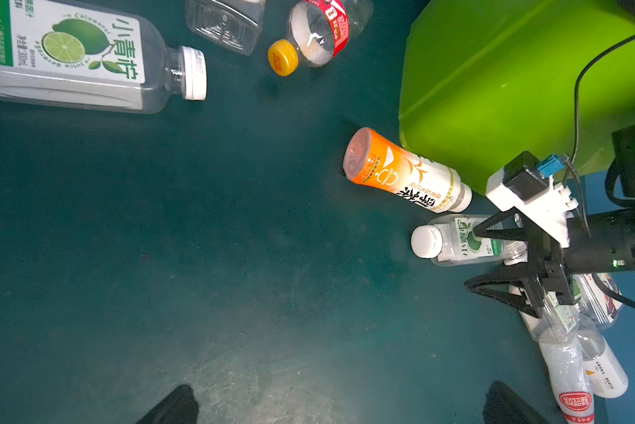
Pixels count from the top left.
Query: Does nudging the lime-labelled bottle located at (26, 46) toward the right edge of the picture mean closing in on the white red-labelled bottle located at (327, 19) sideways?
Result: yes
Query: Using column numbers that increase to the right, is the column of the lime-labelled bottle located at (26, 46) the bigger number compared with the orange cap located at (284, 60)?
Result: no
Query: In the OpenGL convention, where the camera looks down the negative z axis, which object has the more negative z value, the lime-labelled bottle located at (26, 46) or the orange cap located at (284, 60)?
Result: the orange cap
